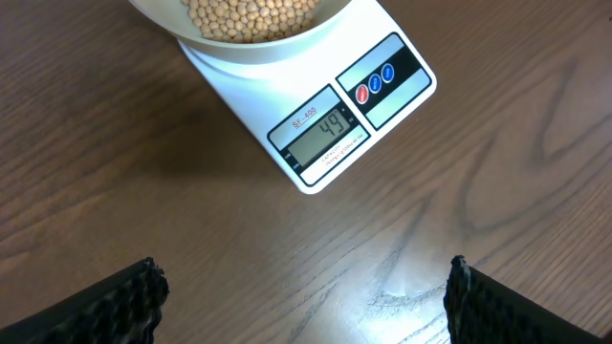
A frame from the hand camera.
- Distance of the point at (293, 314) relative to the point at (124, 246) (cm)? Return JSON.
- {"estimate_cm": 14.8}
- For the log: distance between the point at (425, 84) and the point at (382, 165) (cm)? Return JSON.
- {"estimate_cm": 7.8}
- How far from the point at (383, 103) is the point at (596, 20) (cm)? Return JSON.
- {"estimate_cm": 23.7}
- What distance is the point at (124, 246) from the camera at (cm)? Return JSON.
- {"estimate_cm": 25.0}
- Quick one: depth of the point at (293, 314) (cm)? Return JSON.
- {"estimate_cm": 25.4}
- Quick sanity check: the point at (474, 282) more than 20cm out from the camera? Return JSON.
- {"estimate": false}
